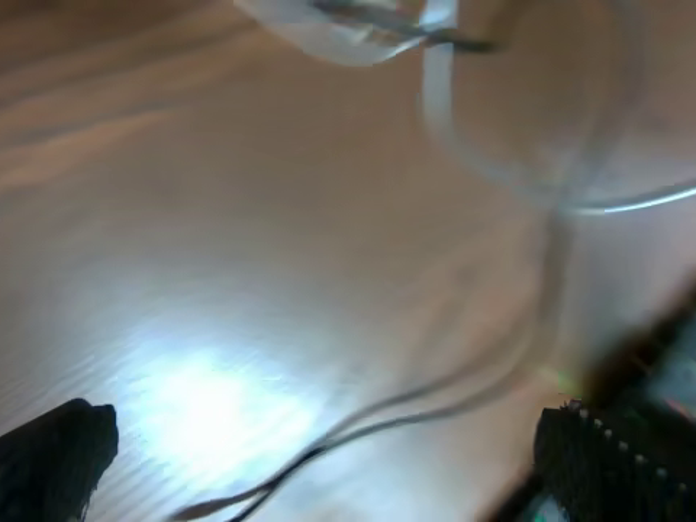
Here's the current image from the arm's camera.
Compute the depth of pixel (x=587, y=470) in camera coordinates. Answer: 8.8 cm
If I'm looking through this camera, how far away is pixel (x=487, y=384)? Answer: 36.5 cm
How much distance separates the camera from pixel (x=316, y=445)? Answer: 29.1 cm
